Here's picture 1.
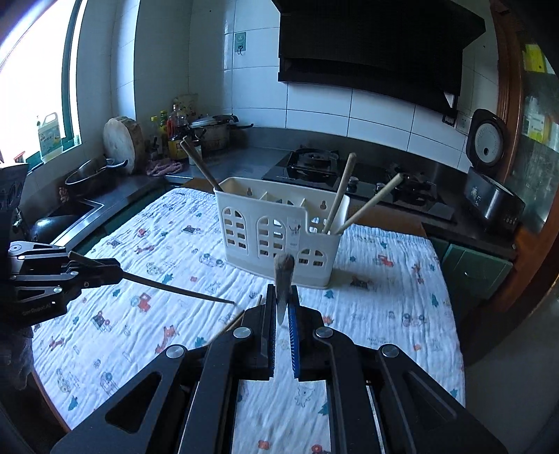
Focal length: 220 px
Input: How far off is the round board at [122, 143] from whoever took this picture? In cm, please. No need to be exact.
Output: 70 centimetres
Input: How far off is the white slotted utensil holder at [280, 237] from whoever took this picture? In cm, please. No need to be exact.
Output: 30 centimetres
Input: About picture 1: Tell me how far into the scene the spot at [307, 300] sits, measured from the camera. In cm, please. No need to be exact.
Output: 32 centimetres
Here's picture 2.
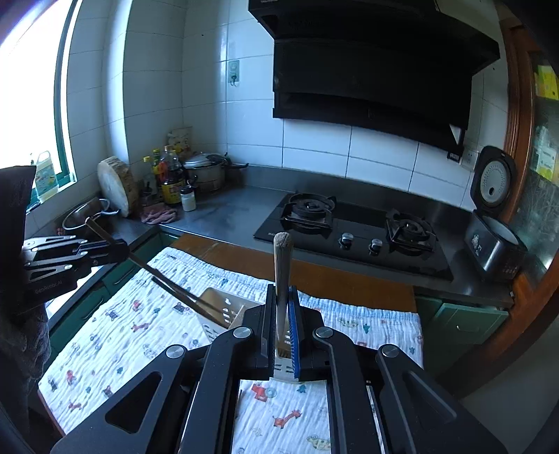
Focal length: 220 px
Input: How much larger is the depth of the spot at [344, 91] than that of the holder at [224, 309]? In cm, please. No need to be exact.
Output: 33 centimetres
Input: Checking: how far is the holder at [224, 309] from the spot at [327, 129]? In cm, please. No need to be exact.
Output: 88 centimetres
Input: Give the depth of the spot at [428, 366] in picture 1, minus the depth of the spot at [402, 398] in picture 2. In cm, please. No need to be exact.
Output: 17 centimetres
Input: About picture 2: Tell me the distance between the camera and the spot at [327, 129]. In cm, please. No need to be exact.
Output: 89 centimetres
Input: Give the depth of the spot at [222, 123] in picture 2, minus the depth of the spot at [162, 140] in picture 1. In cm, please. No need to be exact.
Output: 13 centimetres
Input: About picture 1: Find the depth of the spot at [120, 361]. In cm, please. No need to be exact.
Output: 20 centimetres
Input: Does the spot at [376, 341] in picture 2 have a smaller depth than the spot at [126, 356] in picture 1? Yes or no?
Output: no
